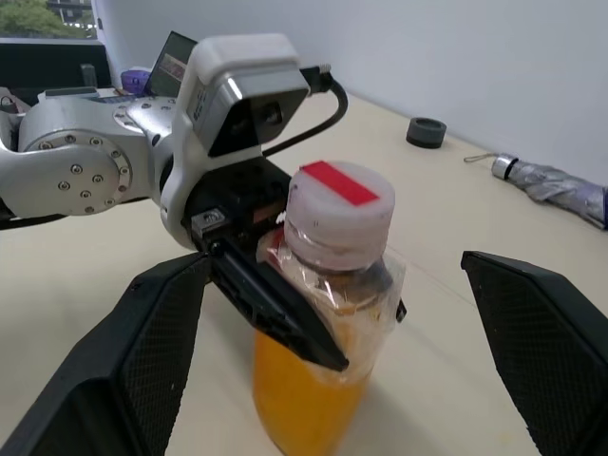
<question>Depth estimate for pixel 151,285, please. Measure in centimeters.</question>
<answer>7.6</answer>
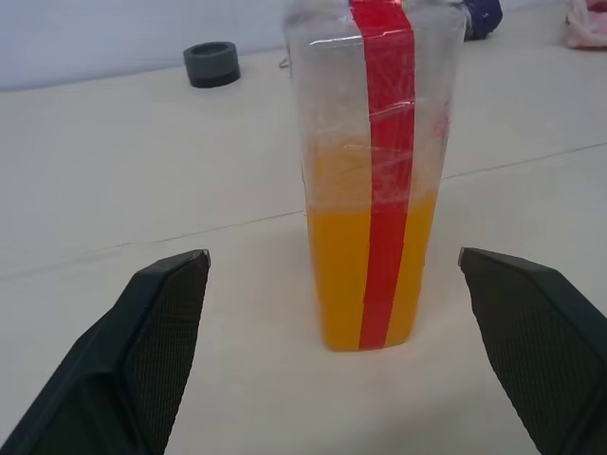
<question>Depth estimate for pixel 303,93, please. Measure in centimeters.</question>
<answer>10.7</answer>
